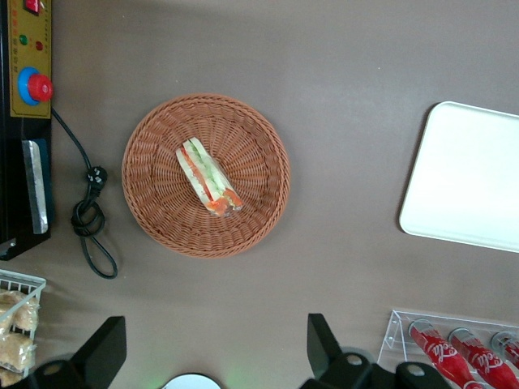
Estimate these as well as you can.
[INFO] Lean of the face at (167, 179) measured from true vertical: 89°
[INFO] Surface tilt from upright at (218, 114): 46°
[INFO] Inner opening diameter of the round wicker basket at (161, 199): 275 millimetres
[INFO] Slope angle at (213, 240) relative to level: 46°
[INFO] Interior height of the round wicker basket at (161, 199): 43 millimetres
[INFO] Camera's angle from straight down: 11°
